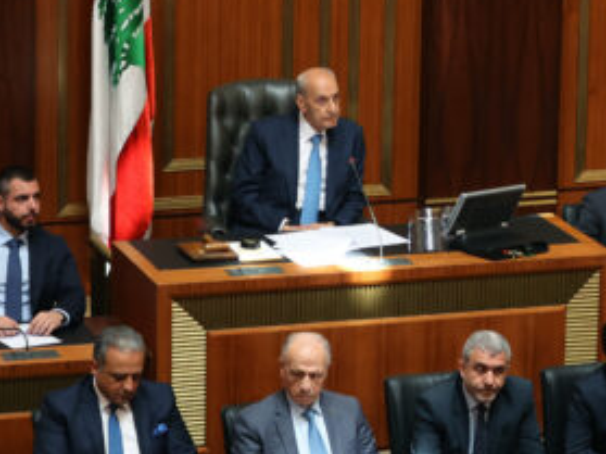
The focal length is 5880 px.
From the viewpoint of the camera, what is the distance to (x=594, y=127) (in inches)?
883

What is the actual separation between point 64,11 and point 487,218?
258cm

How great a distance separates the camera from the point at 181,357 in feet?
60.6

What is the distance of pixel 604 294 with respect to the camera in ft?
63.1

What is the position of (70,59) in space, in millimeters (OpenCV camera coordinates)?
(-837, -602, 21171)

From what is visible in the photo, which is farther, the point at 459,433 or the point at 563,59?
the point at 563,59

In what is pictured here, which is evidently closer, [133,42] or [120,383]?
[120,383]

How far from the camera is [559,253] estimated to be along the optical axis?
19.1 metres

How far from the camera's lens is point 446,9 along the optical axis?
21736mm

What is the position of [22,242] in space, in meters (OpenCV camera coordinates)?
(-0.91, 0.05, 19.09)

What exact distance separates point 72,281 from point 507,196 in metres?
1.44

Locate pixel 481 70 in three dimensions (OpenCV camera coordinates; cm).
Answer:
(66, -58, 2190)

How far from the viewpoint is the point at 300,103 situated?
65.7 feet

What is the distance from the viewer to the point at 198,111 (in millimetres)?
21499

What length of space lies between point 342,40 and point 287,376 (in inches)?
200

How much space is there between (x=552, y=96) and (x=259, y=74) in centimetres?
125

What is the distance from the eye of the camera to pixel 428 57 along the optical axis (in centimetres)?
2180

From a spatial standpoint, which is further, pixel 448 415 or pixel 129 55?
pixel 129 55

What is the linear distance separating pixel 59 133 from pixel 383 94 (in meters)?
1.37

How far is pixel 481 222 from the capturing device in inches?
749

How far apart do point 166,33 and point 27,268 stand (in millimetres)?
2431
